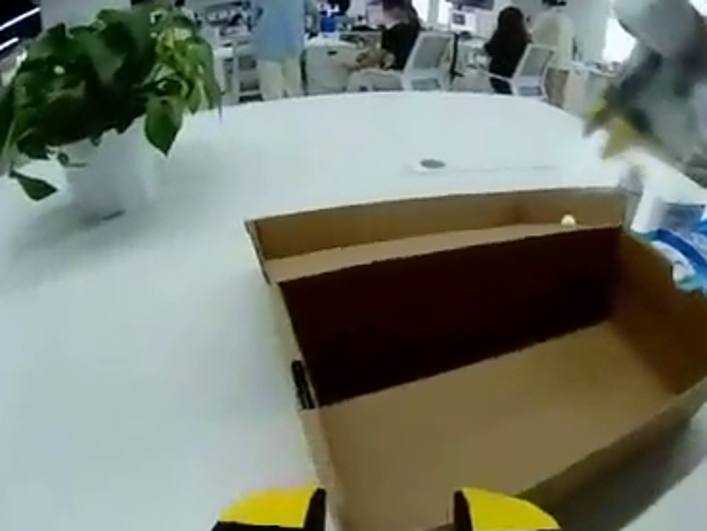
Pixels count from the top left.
[INFO] distance to pixel <585, 273> minus distance to pixel <573, 390> (cm): 4
[INFO] distance to pixel <430, 102> minus distance to pixel <251, 514> (cm): 92
[INFO] depth of pixel <424, 52> (cm): 244
[INFO] sensor-to-pixel <416, 37> distance (cm): 244
